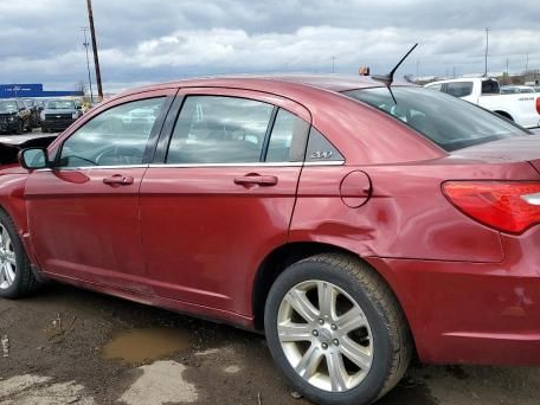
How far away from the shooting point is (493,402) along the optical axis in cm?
310

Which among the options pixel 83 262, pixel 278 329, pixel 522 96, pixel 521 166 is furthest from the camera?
pixel 522 96

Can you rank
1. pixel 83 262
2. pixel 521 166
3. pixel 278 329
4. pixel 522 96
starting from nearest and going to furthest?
pixel 521 166, pixel 278 329, pixel 83 262, pixel 522 96

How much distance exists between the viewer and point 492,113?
12.9 feet

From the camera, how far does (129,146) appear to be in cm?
392

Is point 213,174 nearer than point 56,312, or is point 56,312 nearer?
point 213,174

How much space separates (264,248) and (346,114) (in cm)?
74

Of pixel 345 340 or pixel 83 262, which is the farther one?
pixel 83 262

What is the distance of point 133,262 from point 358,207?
1589 mm

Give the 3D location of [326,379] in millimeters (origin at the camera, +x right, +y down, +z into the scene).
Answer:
(270, 848, 3070)

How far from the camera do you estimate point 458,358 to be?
106 inches

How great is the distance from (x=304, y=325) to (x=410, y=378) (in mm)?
736

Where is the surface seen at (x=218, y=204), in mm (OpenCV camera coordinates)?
(-260, 10, 3297)

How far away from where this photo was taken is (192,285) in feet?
11.6

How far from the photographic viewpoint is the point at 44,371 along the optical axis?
3640 mm

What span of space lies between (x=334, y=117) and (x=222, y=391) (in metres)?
1.50

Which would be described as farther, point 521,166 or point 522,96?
point 522,96

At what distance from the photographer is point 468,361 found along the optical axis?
268 cm

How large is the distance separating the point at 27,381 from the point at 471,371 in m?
2.40

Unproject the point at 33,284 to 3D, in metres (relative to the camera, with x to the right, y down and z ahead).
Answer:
(-1.76, 0.61, 4.84)

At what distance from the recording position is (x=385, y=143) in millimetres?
2884

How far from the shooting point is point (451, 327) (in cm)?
264

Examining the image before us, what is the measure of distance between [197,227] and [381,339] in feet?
3.85
